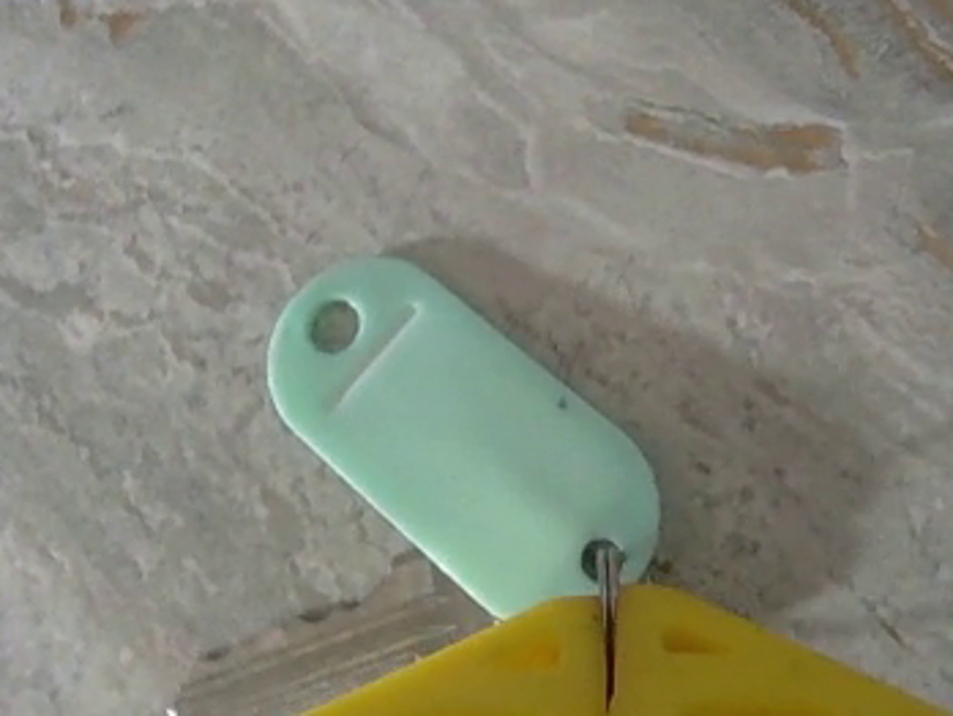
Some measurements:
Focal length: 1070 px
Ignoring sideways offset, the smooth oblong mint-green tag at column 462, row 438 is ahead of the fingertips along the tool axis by 2.4 centimeters.
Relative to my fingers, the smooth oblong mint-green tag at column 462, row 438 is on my left.
